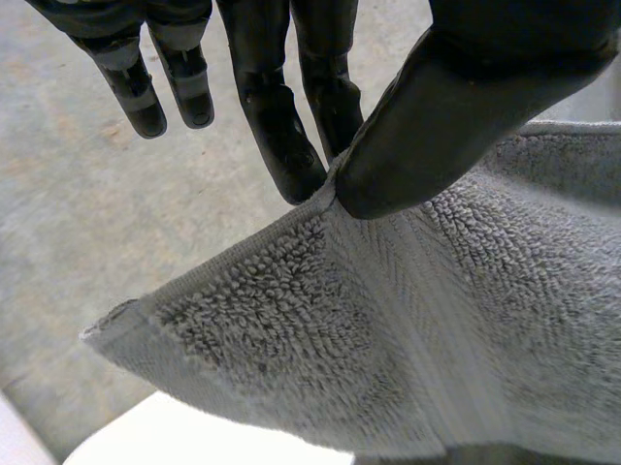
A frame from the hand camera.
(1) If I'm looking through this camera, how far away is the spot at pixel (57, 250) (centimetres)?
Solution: 57.8 cm
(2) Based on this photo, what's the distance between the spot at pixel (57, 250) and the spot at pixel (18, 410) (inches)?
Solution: 9.6 in
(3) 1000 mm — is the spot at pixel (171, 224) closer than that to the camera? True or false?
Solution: true
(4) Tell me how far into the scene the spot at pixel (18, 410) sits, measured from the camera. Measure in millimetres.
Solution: 562 mm
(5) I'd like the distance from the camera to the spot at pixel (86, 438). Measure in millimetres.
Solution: 595 mm
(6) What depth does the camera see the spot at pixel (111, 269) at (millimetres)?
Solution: 609 mm
